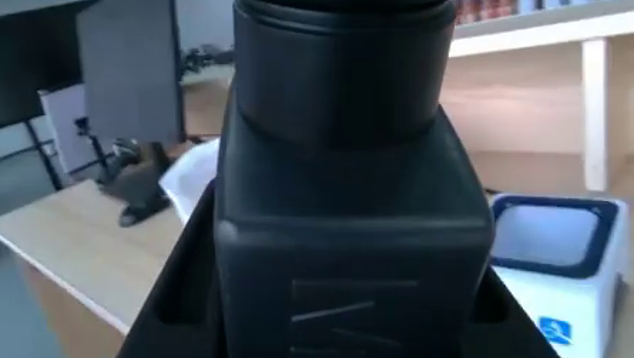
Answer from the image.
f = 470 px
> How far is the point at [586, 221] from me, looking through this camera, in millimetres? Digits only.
351
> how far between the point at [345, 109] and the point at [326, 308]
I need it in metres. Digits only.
0.029
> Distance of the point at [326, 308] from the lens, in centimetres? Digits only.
6.7
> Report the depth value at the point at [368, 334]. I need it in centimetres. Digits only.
7.1
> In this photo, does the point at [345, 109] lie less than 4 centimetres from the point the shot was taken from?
no
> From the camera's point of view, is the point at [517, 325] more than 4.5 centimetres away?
yes
